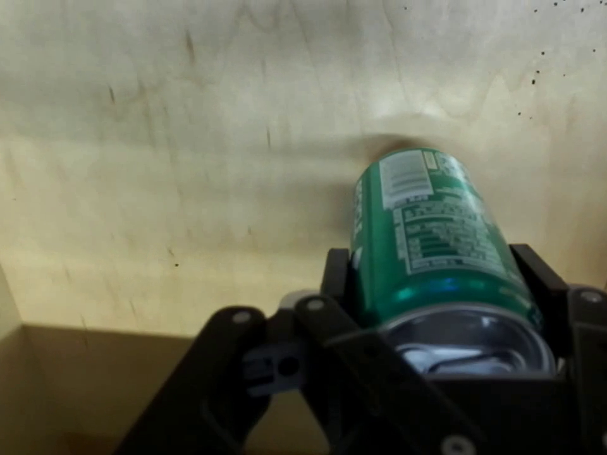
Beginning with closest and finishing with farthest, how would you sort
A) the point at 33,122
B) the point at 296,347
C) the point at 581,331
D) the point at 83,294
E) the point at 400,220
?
the point at 581,331 < the point at 296,347 < the point at 400,220 < the point at 33,122 < the point at 83,294

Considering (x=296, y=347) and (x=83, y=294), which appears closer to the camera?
(x=296, y=347)

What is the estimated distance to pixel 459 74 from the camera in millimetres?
194

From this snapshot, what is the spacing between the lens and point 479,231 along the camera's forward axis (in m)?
0.141

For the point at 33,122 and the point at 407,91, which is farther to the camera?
the point at 33,122

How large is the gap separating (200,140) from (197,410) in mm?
161

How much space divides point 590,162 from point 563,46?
0.056 metres

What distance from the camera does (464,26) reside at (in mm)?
185

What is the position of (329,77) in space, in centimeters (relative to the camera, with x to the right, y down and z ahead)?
(1.2, -6.6, 20.3)

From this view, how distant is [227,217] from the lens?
24.7 cm

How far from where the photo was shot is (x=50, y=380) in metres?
0.330

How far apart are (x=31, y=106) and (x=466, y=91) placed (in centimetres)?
20.3

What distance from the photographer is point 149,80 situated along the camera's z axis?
216 millimetres

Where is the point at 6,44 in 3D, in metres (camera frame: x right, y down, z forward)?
(-0.132, -0.082, 0.218)

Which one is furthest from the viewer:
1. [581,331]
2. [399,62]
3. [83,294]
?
[83,294]

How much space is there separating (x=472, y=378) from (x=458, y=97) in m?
0.145

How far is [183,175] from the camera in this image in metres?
0.238

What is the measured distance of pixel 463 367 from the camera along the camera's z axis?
0.409ft

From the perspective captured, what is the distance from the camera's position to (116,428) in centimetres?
34.7

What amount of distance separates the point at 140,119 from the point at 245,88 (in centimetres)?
5.4

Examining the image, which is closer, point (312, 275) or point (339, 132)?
point (339, 132)

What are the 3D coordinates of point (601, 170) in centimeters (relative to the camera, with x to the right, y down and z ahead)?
(14.0, -2.7, 20.6)

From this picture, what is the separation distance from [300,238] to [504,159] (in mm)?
110
